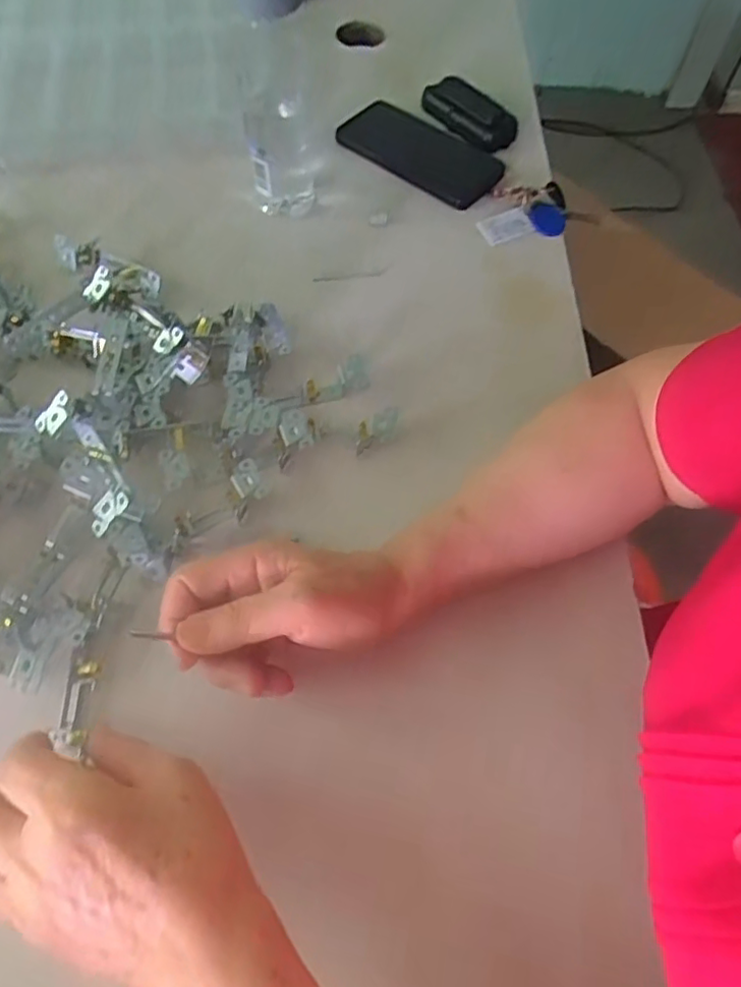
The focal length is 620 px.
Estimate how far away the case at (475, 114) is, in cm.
62.5
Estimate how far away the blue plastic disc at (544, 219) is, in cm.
57.4
